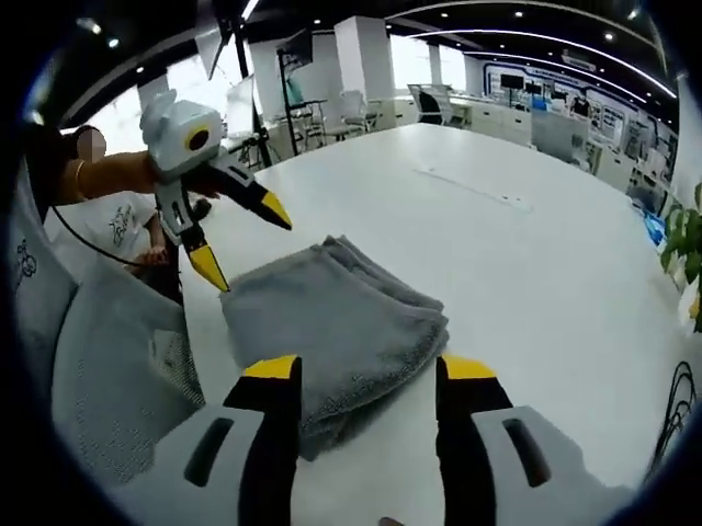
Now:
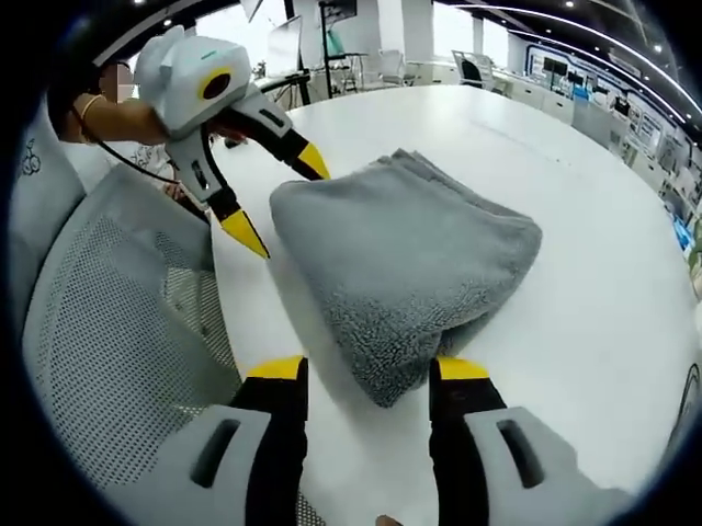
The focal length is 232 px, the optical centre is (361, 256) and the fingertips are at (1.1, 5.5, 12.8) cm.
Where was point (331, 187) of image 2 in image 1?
[270, 281]
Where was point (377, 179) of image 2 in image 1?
[308, 270]
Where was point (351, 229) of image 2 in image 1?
[282, 323]
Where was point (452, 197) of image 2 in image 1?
[365, 289]
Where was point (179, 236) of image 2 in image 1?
[157, 315]
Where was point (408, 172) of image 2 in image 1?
[333, 261]
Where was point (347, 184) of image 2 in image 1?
[282, 277]
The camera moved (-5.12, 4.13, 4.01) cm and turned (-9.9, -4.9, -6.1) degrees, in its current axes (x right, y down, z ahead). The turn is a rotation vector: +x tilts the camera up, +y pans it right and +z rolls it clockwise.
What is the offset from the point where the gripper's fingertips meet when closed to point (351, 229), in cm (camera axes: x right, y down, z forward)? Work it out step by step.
Same point in image 1: (282, 323)
Lens distortion: too large to triangulate
Depth ≈ 15.7 cm
Right of the camera = (x - centre x) · depth / focal length = (351 - 361) · 15.7 / 232 = -0.7 cm
Down from the camera = (y - centre y) · depth / focal length = (229 - 256) · 15.7 / 232 = -1.8 cm
From the fingertips = (right, down, depth) - fingertips = (-0.7, -1.8, 15.7) - (1.1, 5.5, 12.8) = (-1.8, -7.3, 2.9) cm
Would closing now pinch that exact spot? no
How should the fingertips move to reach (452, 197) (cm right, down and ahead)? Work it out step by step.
Same point in image 1: (365, 289)
Lens distortion: too large to triangulate
Depth ≈ 17.7 cm
Right of the camera ≈ 7.5 cm
Down from the camera ≈ -4.9 cm
From the fingertips = (right, down, depth) - fingertips = (7.5, -4.9, 17.7) - (1.1, 5.5, 12.8) = (6.4, -10.4, 4.9) cm
Would closing now pinch that exact spot? no
